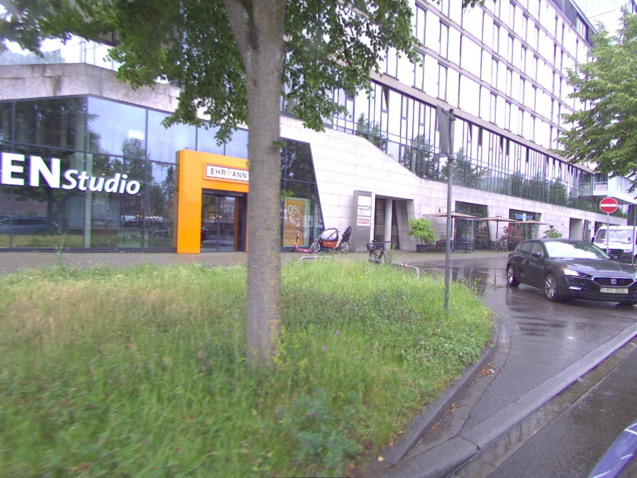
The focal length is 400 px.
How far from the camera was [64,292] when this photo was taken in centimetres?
578

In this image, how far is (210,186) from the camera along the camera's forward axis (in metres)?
16.4

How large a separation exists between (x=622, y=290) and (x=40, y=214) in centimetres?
1630

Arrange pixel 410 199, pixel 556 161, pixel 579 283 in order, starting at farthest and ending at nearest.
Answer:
pixel 556 161 > pixel 410 199 > pixel 579 283

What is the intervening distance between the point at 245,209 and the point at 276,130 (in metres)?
15.1

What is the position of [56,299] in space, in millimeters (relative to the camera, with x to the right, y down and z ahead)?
(-3404, 758, 5158)

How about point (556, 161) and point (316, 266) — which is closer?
point (316, 266)

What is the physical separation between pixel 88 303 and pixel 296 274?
3574 millimetres

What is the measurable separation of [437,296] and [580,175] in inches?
2420

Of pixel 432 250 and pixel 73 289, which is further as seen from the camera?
pixel 432 250

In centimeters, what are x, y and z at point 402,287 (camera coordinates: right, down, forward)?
(159, 88, 747)

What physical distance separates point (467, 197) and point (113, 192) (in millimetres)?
25745

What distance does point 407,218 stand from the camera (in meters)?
28.1

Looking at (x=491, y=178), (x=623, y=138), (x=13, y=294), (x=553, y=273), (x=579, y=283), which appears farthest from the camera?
(x=491, y=178)

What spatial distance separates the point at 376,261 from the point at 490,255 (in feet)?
54.5

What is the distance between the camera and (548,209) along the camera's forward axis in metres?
42.9

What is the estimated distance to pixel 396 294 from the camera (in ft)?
23.9

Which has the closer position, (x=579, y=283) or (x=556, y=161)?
(x=579, y=283)

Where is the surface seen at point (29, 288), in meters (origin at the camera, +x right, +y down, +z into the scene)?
(-4.39, 0.72, 6.02)

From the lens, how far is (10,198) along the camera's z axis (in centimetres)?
1254

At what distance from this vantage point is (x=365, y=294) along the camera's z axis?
7295mm

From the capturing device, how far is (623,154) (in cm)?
1539

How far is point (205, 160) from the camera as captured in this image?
16.2m
